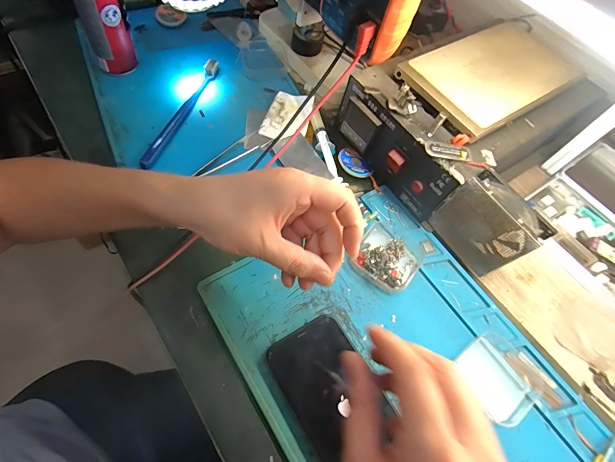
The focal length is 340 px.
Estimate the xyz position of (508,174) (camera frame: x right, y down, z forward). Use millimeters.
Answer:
(249, -71, 462)

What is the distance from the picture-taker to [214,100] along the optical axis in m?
0.439

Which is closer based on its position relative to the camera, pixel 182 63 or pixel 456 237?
pixel 456 237

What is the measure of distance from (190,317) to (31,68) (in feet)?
1.343

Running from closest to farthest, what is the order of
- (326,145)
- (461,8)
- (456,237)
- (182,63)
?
(456,237) < (326,145) < (182,63) < (461,8)

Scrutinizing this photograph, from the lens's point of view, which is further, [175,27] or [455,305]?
[175,27]

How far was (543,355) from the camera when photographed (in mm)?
355

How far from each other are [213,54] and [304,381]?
16.98 inches

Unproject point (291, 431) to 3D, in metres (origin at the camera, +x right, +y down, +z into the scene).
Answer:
(-0.014, 0.165, 0.283)

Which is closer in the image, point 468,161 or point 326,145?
point 468,161

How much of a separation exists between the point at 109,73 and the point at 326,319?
16.19 inches

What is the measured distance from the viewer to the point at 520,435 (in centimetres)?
31.7

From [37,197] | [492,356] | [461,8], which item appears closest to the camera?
[37,197]

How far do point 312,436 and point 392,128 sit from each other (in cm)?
29.7

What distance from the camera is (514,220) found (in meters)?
0.319

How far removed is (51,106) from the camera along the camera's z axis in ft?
1.326

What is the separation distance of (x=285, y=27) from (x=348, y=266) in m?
0.365

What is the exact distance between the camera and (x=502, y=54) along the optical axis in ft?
1.327

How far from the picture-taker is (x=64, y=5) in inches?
18.13

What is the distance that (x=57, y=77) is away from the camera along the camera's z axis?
41.5cm

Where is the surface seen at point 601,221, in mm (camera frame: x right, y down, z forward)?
(341, -11, 443)

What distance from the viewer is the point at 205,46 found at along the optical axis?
0.483m

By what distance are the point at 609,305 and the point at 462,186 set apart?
0.204 meters
